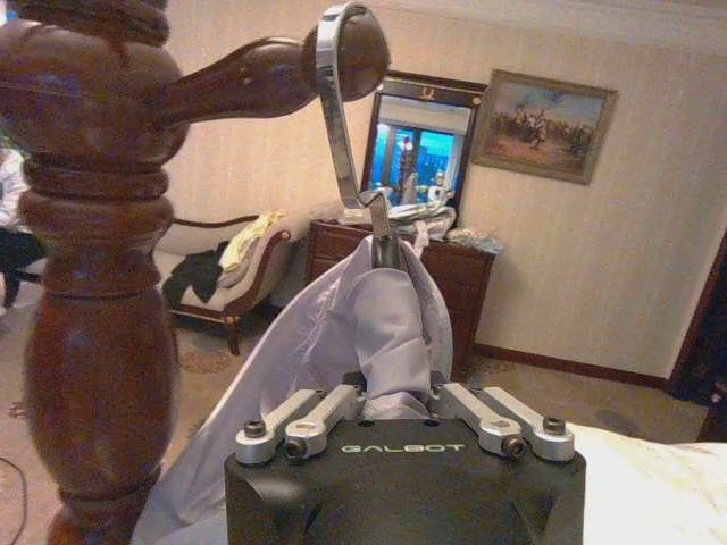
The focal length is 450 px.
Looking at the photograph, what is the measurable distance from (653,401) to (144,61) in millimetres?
3809

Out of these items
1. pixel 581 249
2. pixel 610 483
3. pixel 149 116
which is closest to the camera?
pixel 149 116

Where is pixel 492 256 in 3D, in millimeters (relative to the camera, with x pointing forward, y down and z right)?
(2796, -139, 791)

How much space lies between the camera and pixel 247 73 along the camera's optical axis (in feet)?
0.615

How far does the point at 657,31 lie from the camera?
9.361ft

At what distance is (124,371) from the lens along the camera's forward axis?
0.244 meters

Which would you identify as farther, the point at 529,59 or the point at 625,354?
the point at 625,354

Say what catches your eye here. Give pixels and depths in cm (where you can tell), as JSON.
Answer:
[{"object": "wooden pole", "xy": [97, 284], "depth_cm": 23.1}, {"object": "grey shirt", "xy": [382, 329]}]

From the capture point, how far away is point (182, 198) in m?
3.440

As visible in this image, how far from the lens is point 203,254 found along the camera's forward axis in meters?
3.167

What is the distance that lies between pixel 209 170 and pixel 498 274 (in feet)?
7.555

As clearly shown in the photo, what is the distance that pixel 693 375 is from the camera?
3.194 meters

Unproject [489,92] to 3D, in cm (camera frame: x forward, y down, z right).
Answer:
(302.1, -126.1, 83.6)

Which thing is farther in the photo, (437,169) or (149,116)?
(437,169)

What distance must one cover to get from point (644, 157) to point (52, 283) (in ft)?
11.795

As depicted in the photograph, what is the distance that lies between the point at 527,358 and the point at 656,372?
0.978 metres

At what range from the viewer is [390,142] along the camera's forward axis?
3137mm

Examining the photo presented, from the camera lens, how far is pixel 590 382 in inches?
131.53
